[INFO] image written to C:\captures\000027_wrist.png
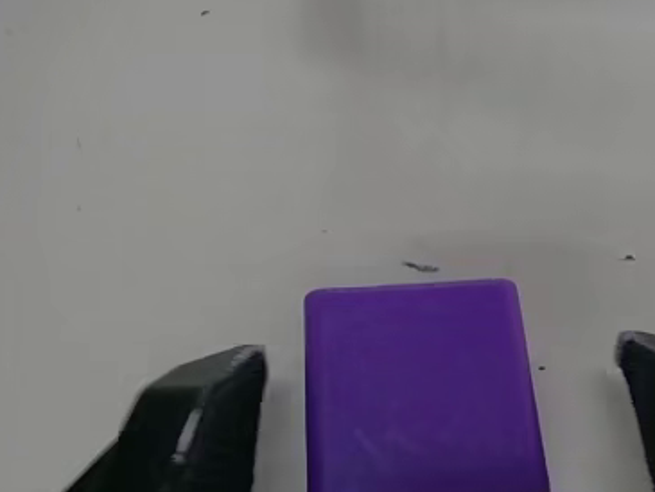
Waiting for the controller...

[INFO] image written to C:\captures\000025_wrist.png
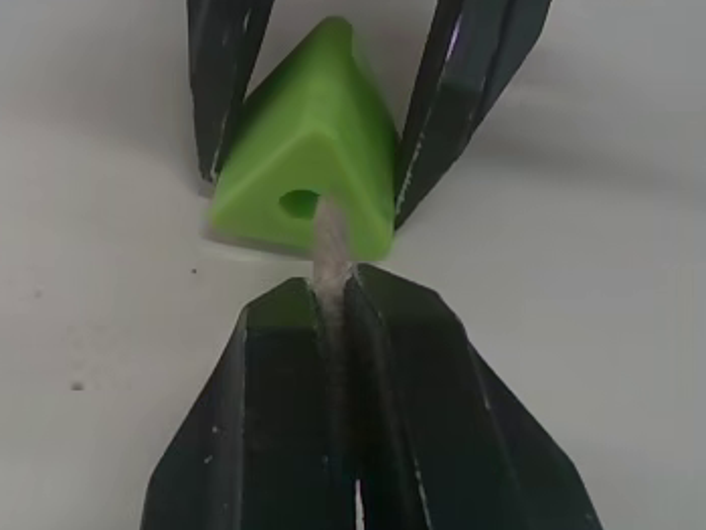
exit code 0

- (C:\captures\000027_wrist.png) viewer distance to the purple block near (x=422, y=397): 8.6 cm
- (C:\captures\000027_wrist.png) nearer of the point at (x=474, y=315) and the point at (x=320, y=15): The point at (x=474, y=315)
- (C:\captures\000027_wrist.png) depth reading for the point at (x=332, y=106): 14.1 cm
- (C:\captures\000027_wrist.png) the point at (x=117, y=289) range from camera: 12.4 cm
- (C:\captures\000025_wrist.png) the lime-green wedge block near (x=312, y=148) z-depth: 12.5 cm
